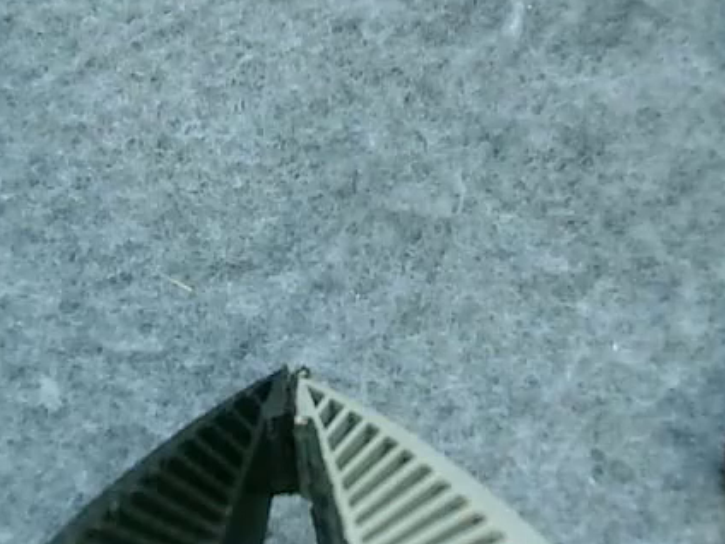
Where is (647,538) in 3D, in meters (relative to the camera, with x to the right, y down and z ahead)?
(0.047, 0.044, 0.129)

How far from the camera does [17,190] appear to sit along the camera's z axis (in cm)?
14.3

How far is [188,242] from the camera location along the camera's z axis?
140mm

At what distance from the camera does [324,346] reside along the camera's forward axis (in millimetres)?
136

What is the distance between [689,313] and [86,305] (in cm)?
10.6

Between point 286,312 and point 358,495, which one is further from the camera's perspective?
point 286,312

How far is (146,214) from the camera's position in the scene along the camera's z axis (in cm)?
14.1

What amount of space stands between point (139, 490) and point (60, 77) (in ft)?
0.282

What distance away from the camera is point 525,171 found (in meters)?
0.137

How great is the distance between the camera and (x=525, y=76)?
138mm

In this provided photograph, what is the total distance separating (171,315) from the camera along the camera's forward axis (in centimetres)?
13.8

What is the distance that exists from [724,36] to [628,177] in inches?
1.17

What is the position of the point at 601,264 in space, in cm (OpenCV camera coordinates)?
(4.1, -0.1, 13.4)

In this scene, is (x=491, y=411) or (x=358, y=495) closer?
(x=358, y=495)

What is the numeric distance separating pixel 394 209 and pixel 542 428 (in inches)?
1.79

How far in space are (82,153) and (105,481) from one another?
6.0cm

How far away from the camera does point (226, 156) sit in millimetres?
141

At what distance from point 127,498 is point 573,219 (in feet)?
0.281

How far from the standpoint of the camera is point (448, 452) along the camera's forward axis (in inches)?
5.23

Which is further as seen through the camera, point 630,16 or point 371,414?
point 630,16

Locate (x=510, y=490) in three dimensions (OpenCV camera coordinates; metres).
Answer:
(0.025, 0.037, 0.131)
